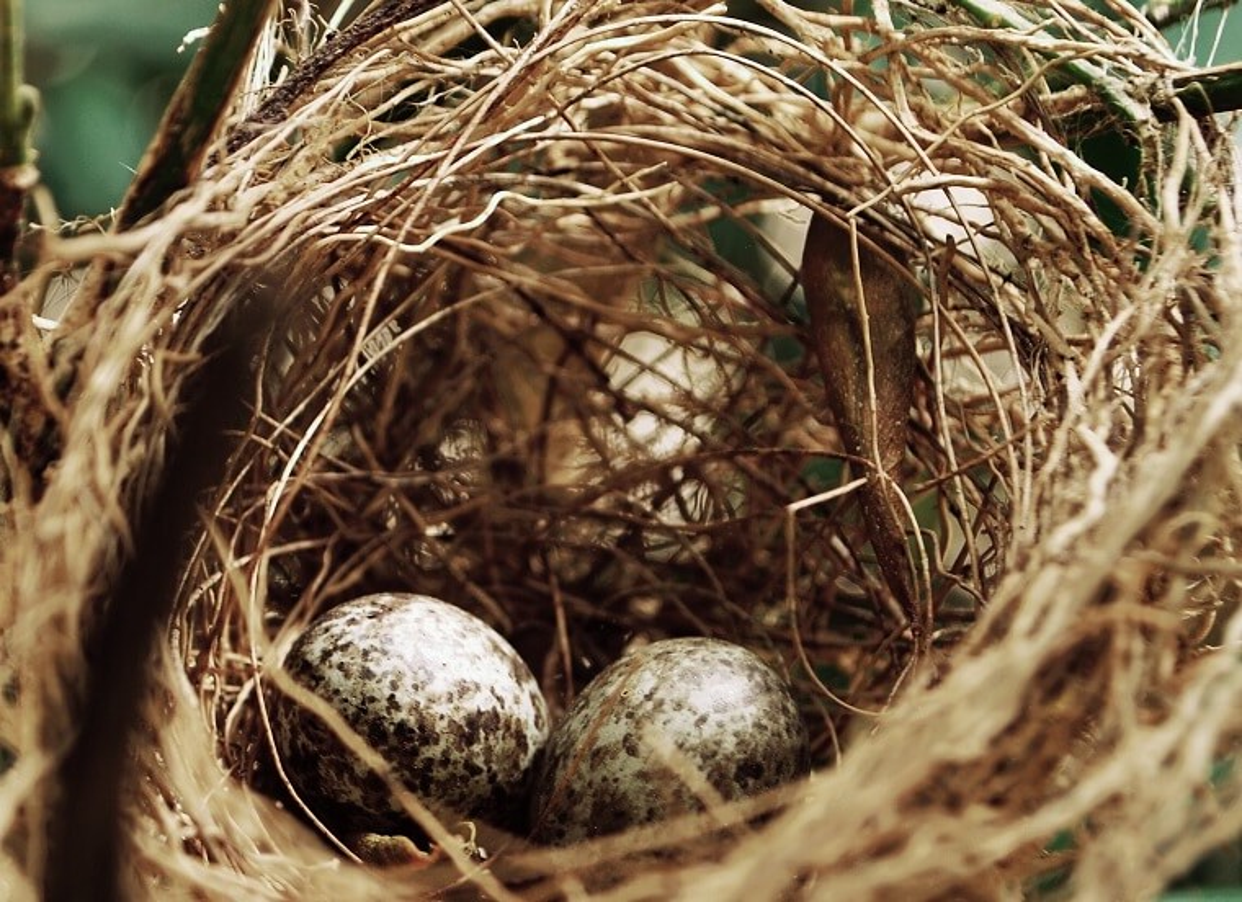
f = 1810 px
Depth of the brown speckled egg near [682, 714] from the viewer? (in inches)
Answer: Around 4.8 inches.
